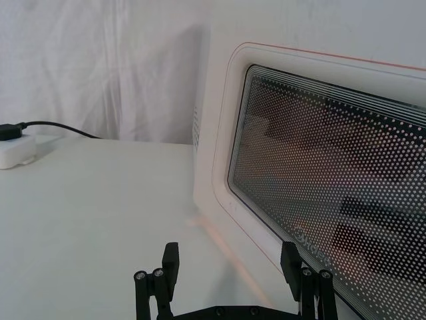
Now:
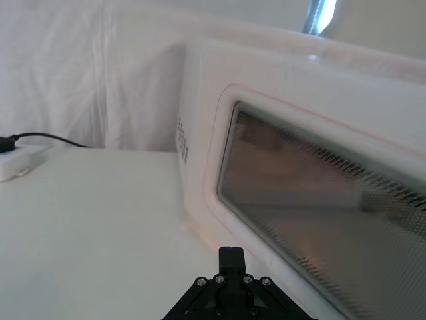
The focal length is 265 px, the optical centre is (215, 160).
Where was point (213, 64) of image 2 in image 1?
[220, 21]
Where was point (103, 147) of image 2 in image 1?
[117, 139]
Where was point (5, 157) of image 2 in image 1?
[9, 144]
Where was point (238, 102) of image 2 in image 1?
[251, 65]
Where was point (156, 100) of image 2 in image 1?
[171, 88]
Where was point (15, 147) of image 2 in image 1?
[22, 135]
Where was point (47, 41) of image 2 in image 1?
[59, 27]
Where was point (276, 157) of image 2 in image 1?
[298, 131]
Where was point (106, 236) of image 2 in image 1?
[101, 229]
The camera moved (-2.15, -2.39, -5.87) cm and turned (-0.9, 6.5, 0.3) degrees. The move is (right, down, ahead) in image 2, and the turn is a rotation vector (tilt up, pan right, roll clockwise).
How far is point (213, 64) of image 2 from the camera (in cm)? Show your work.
Same point in image 1: (220, 21)
Lens distortion: small
With the camera's turn undone = (220, 21) rotated by (0.9, -6.5, -0.3) degrees = (189, 15)
Parallax in y = 15 − 64 = -49 px
Pixels from centre = 15 − 160 = -145 px
Depth = (focal length × move down − pixels from centre × move ahead) ÷ parallax = (265 × (-2.39) − (-145) × (-5.87)) ÷ (-49) = (-633.35 − 851.15) ÷ (-49) = -1484.5 ÷ (-49) = 30.3 cm
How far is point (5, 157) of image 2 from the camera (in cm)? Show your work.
Same point in image 1: (9, 144)
Lens distortion: small
With the camera's turn undone = (9, 144) rotated by (0.9, -6.5, -0.3) degrees = (-45, 139)
Parallax in x = -45 − 5 = -50 px
Pixels from centre = -45 − 215 = -260 px
Depth = (focal length × move right − pixels from centre × move ahead) ÷ parallax = (265 × (-2.15) − (-260) × (-5.87)) ÷ (-50) = (-569.75 − 1526.2) ÷ (-50) = -2095.95 ÷ (-50) = 41.9 cm
